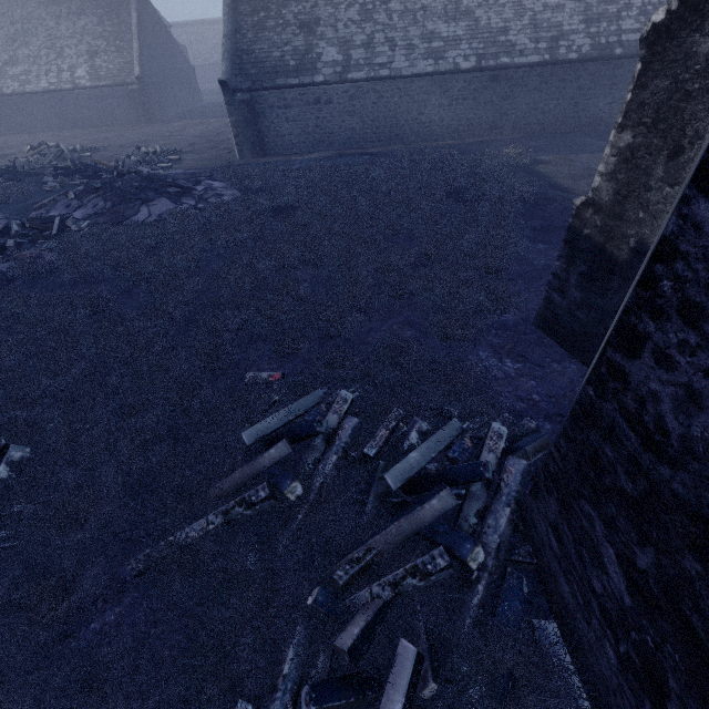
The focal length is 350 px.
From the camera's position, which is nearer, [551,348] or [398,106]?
[551,348]

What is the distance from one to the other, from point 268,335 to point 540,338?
4.87m

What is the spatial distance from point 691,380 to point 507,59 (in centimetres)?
2050

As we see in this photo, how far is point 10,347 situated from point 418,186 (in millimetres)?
11338

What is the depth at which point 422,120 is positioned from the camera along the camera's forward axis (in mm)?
17594

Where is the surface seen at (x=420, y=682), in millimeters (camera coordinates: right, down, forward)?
(530, 2640, 2850)

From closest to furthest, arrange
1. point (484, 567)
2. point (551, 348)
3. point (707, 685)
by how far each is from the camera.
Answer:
point (707, 685) → point (484, 567) → point (551, 348)

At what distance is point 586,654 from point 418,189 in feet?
38.7

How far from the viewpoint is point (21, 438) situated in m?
4.75

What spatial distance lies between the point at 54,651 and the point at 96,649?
1.27 ft

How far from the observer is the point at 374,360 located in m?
5.52

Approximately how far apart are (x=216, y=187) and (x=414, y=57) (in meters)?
11.1

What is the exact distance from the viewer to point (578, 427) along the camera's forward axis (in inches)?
104

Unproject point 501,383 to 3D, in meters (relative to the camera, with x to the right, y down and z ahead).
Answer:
(2.29, 0.46, 5.54)

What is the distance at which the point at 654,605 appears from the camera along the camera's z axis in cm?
204

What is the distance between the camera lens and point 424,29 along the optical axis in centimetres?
1641

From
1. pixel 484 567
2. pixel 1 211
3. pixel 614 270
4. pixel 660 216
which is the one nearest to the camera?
pixel 484 567

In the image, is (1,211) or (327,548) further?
(1,211)

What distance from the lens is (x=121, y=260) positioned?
360 inches

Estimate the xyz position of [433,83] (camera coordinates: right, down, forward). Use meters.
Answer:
(3.72, -12.73, 16.66)

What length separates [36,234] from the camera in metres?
10.7

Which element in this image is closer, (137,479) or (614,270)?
(137,479)

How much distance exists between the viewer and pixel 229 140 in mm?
22500
